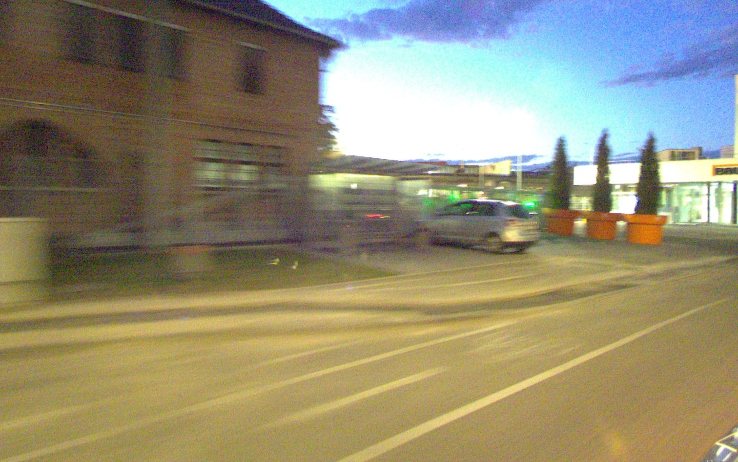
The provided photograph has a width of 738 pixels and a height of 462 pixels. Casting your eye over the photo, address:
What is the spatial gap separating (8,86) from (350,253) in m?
8.96

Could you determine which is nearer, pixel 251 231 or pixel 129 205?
pixel 129 205

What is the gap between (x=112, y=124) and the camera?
1220cm

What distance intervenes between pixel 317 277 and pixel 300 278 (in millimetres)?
341

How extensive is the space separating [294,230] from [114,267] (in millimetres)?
6297

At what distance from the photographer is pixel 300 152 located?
54.1ft

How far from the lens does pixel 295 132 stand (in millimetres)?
16300

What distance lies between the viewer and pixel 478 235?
1520cm

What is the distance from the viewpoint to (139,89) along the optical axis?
1259 centimetres

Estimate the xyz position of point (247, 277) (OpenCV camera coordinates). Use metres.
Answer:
(-2.23, 0.81, 8.80)

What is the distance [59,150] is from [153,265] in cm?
456

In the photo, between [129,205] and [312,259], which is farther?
[129,205]

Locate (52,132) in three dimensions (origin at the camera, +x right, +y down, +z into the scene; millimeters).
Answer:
(-7811, -2328, 11420)

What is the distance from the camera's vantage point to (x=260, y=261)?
10.6 meters

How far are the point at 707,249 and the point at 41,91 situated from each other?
852 inches

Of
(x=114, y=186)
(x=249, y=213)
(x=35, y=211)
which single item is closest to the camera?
(x=35, y=211)

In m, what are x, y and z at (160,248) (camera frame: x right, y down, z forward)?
(-4.85, 0.40, 11.02)

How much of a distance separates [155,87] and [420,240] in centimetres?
851

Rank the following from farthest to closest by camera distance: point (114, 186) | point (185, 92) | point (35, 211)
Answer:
point (185, 92) > point (114, 186) > point (35, 211)

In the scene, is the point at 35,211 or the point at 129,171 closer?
the point at 35,211

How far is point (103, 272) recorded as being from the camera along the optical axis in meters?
9.00

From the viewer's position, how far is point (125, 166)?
1246 centimetres

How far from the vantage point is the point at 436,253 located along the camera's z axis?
14.1 metres
